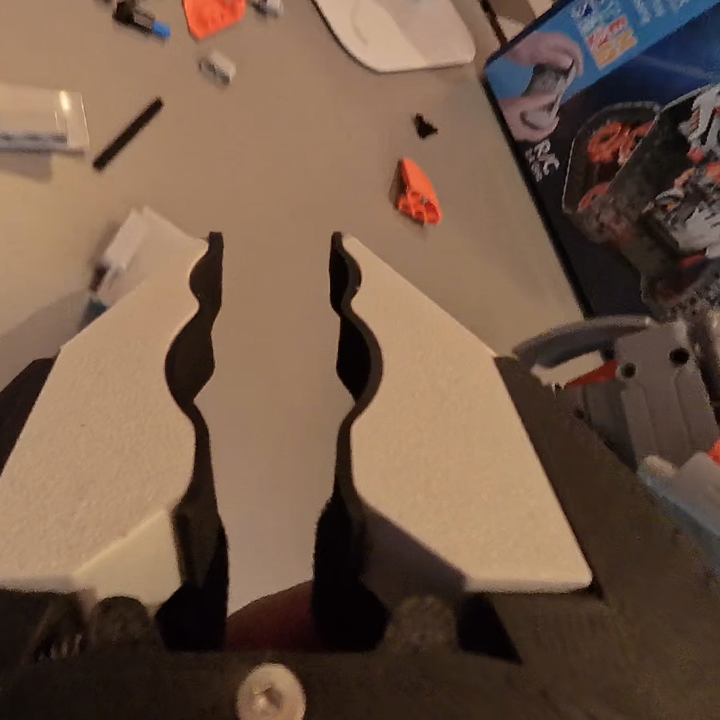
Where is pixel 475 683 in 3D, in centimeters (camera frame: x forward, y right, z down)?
(5.6, 0.9, 2.7)

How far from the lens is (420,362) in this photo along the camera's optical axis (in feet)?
0.31

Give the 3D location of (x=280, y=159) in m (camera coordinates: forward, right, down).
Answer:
(0.262, -0.039, -0.095)

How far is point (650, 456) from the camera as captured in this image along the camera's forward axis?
0.18m

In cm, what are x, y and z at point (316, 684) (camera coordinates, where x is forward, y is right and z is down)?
(5.4, -0.5, 2.7)

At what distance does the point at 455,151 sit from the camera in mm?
373

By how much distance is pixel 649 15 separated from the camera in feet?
1.19

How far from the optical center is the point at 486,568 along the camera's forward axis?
7.0 centimetres

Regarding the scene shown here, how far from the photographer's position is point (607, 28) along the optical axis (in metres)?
0.38

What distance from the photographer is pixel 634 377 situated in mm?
209

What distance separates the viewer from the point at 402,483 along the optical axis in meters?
0.08

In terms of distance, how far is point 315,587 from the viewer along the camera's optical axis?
0.19m
